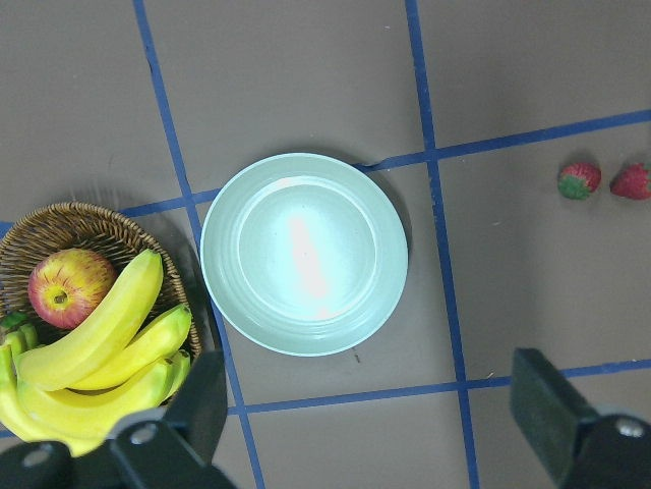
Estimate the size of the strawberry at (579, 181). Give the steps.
Physical size ≈ 3.2 cm
Opposite edges: (579, 162), (579, 199)
Apparent size = 199 − 162 = 37 px
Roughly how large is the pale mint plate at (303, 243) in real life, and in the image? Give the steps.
Physical size ≈ 19.6 cm
Opposite edges: (200, 254), (407, 254)
Apparent size = 407 − 200 = 207 px
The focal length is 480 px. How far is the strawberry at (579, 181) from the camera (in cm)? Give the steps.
Depth = focal length × physical size ÷ apparent size = 480 × 3.2 ÷ 37 = 41.5 cm
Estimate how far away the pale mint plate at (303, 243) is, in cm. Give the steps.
Depth = focal length × physical size ÷ apparent size = 480 × 19.6 ÷ 207 = 45.4 cm
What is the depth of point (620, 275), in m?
0.444
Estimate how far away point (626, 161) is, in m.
0.418
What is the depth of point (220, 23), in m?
0.423
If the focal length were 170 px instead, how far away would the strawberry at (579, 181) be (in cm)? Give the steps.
Depth = focal length × physical size ÷ apparent size = 170 × 3.2 ÷ 37 = 14.7 cm
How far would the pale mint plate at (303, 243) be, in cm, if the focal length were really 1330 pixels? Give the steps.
Depth = focal length × physical size ÷ apparent size = 1330 × 19.6 ÷ 207 = 125.9 cm
